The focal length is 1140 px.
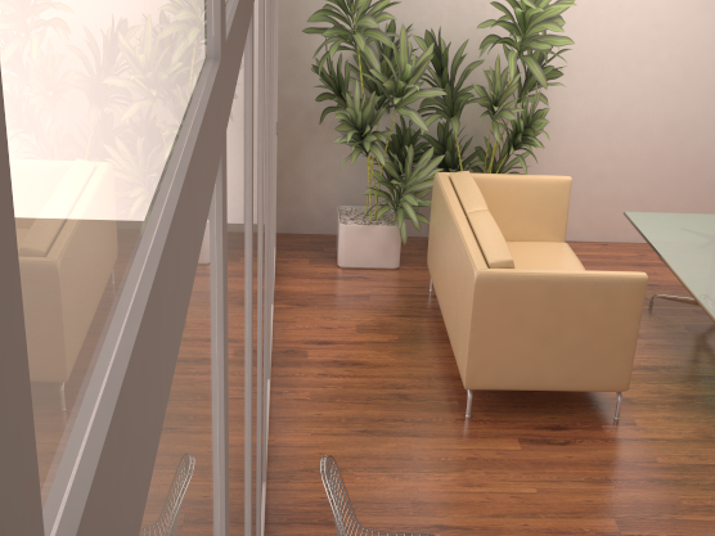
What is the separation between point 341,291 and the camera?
7.38 metres

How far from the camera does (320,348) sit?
6523mm

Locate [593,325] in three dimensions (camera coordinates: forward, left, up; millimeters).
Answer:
(5653, -1175, -290)

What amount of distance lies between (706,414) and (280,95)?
12.2ft

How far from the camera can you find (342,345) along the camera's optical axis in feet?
21.6

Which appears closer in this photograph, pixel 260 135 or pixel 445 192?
pixel 260 135

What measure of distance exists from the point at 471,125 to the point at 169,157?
7562 mm

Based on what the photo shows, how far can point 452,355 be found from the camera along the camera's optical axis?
21.4 feet

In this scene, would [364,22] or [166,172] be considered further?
[364,22]

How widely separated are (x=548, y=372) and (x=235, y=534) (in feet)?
13.1

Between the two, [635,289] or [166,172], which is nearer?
[166,172]

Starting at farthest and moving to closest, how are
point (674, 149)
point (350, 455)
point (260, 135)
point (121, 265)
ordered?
1. point (674, 149)
2. point (350, 455)
3. point (260, 135)
4. point (121, 265)

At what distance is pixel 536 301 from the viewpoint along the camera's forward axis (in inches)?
220

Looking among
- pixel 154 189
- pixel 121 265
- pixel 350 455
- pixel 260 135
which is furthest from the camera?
pixel 350 455

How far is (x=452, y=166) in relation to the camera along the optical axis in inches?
311

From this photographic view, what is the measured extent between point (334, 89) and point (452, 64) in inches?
30.9

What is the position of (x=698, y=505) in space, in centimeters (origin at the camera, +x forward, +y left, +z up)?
(510, -156, -108)

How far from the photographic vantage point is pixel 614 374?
5755mm

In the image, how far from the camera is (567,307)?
5.61 metres

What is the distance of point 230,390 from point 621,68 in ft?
22.8

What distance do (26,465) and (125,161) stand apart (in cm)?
27

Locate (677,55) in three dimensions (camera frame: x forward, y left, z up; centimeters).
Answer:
(810, -223, 146)

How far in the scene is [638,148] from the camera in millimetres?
8324
